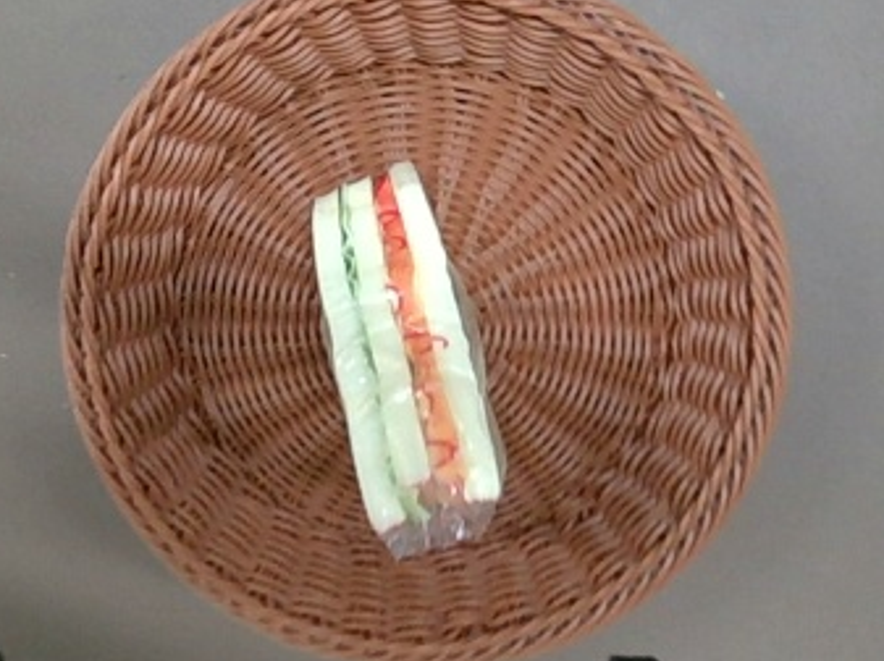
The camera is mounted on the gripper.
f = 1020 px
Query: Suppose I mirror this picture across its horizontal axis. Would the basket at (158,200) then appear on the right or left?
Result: left
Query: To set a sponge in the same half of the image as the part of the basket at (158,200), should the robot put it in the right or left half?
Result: left
